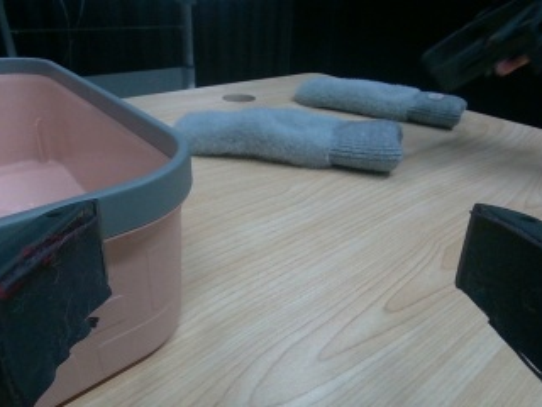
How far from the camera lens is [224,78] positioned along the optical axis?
193.1cm

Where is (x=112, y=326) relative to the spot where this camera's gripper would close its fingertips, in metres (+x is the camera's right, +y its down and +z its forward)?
(-0.063, 0.039, 0.022)

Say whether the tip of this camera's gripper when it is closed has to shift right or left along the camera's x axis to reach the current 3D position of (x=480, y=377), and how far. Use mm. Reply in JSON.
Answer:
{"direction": "right", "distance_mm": 89}

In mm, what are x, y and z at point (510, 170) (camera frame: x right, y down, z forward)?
(233, -32, 372)

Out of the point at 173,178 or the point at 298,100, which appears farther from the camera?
the point at 298,100

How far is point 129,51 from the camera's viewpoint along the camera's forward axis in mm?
1681

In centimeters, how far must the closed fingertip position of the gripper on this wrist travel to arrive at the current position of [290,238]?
13.7

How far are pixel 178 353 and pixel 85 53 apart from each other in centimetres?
179.3

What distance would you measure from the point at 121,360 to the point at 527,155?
0.44 metres

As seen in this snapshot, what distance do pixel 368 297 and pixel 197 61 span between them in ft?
6.04

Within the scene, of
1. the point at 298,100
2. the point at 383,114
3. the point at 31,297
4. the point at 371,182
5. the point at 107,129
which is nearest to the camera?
the point at 31,297

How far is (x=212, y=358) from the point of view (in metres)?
0.16

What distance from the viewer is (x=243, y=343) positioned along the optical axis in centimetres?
17.2

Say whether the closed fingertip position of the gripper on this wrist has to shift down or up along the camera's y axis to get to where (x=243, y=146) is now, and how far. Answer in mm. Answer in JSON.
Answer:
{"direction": "up", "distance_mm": 61}

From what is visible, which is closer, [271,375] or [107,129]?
[271,375]

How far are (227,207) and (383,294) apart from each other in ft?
0.42

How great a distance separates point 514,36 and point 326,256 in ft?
0.75

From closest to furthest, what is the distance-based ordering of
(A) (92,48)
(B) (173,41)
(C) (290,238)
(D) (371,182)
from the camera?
(C) (290,238) → (D) (371,182) → (A) (92,48) → (B) (173,41)

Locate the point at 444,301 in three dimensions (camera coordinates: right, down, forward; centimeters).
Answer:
(9.4, 5.3, 20.6)

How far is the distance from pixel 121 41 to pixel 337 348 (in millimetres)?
1826

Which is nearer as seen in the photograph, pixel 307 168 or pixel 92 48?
pixel 307 168

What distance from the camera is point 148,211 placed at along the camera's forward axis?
0.12 metres

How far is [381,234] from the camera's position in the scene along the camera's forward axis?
0.26m

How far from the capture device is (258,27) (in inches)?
73.66

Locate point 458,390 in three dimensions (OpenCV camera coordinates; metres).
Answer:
(0.078, 0.079, 0.159)

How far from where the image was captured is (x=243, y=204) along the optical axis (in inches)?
11.19

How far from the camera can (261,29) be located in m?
1.88
